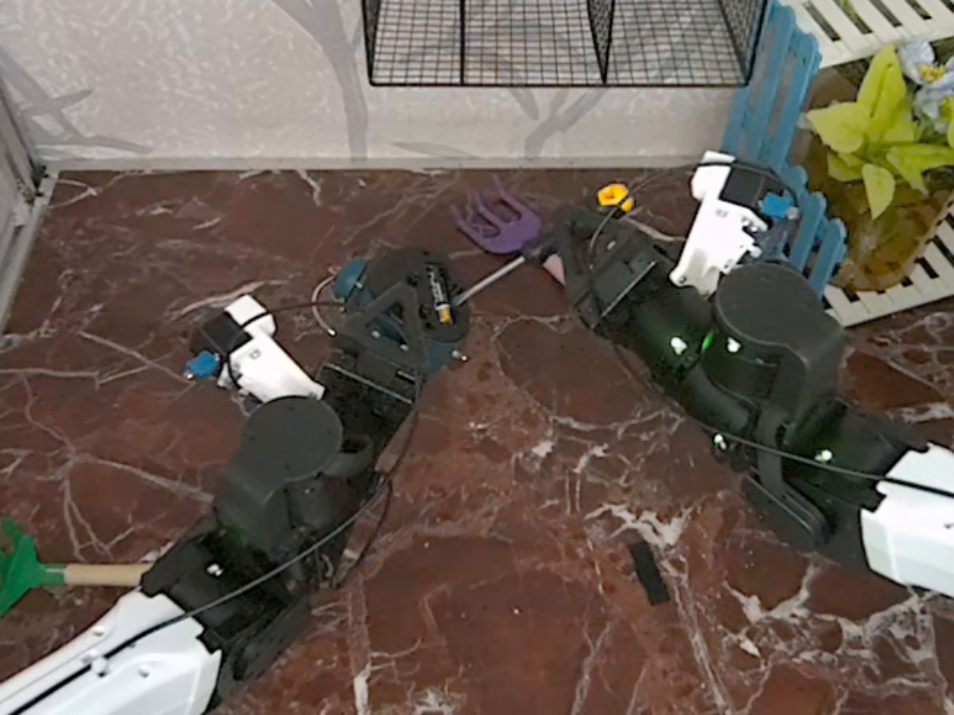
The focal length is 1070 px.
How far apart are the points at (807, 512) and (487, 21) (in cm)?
66.2
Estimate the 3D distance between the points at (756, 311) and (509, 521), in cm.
44.9
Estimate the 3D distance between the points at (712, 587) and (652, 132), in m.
0.540
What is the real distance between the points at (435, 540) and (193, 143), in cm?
57.4
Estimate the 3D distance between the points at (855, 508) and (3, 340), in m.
0.865
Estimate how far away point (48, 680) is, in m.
0.514
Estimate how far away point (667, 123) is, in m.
1.233
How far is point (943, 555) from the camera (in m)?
0.543
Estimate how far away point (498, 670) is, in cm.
87.4
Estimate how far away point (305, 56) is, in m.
1.156
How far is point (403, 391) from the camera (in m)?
0.685
